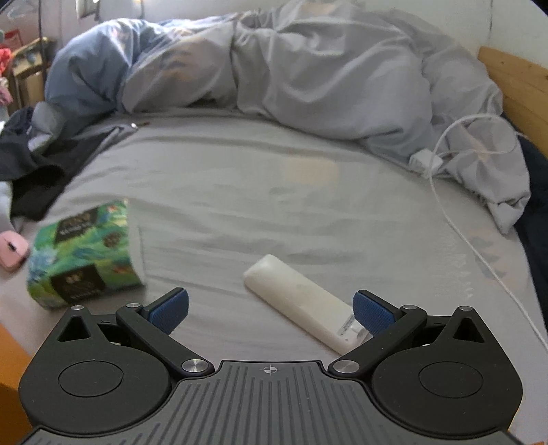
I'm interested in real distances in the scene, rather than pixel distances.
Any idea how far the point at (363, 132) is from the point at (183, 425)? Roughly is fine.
47 centimetres
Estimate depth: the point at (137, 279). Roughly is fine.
21 centimetres
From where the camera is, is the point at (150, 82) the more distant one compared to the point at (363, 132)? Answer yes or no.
Yes
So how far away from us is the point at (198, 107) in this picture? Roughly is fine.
53 centimetres
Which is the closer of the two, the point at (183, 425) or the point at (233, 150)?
The point at (183, 425)
